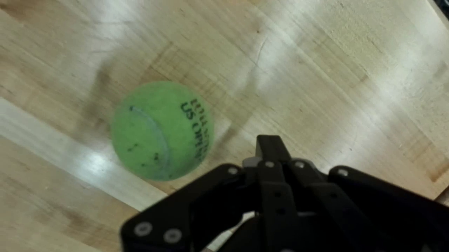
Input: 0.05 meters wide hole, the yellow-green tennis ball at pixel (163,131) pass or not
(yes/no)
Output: No.
